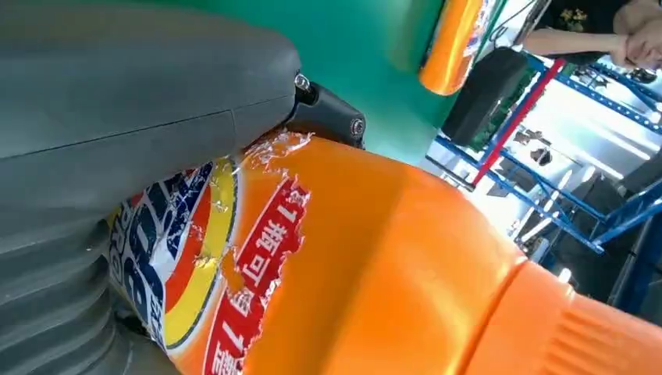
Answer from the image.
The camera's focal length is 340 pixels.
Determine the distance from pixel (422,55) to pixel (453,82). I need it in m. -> It's about 0.075 metres.
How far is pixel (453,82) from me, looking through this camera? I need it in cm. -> Looks like 60.0 centimetres.
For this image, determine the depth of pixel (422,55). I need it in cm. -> Looks like 60.9 centimetres.
